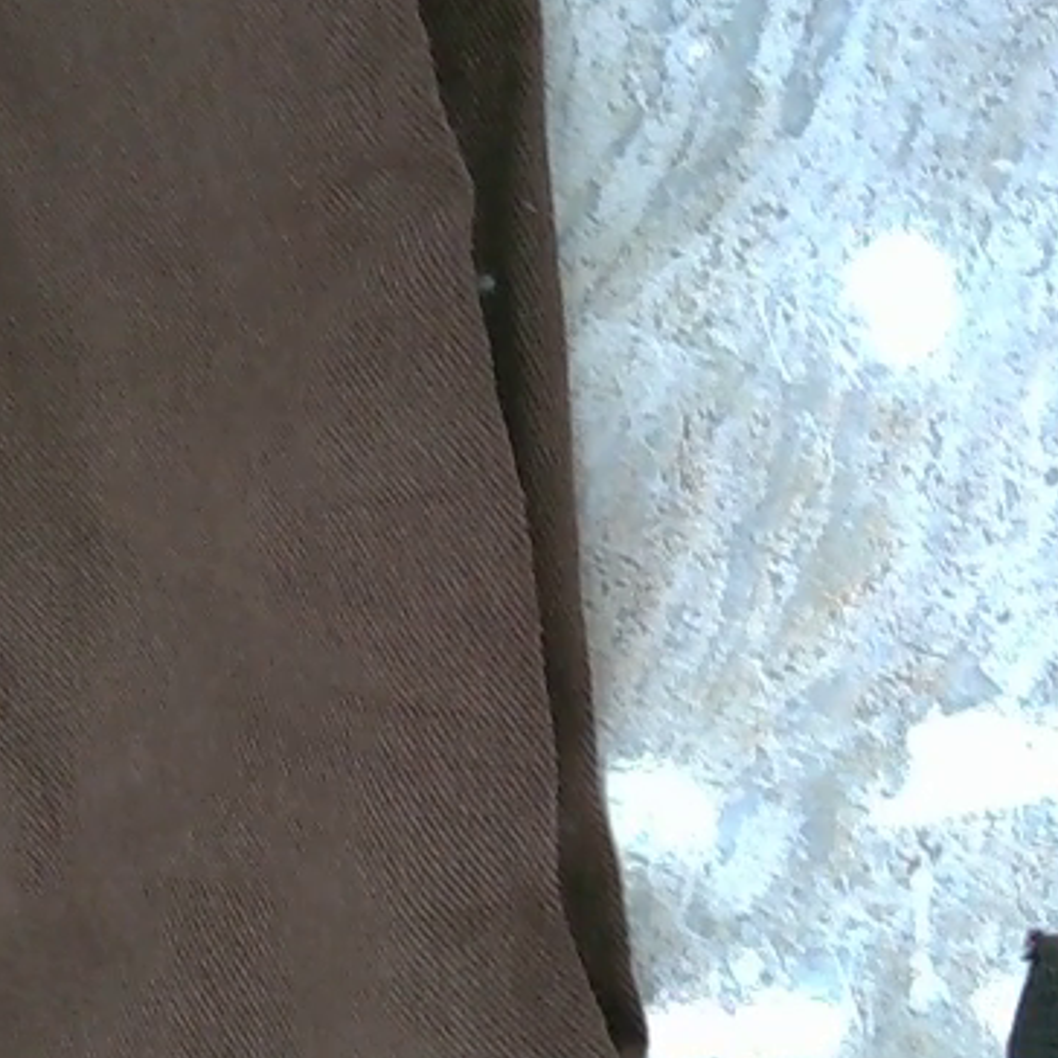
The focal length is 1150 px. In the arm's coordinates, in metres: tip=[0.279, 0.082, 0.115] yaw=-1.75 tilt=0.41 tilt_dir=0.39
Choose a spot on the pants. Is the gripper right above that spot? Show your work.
Pants: at (27, 469)
Going straight down, the gripper lands at: (597, 732)
Gap right in the image: about -0.103 m
Gap up in the image: about 0.045 m
Image right, in the arm's axes = (cos(yaw), sin(yaw)) = (cos(-1.75), sin(-1.75)) = (-0.178, -0.984)
Image up, in the arm's axes = (-sin(yaw), cos(yaw)) = (0.984, -0.178)
Move = gap right * image right + gap up * image up = -0.103 * (-0.178, -0.984) + 0.045 * (0.984, -0.178) = (0.063, 0.093) m
New position = tip + move = (0.279, 0.082) + (0.063, 0.093) = (0.342, 0.175) m
Length of the move = sqrt(0.063^2 + 0.093^2) = 0.112 m
Lined up (within 0.02 m)? 0.112 >= 0.02, so no
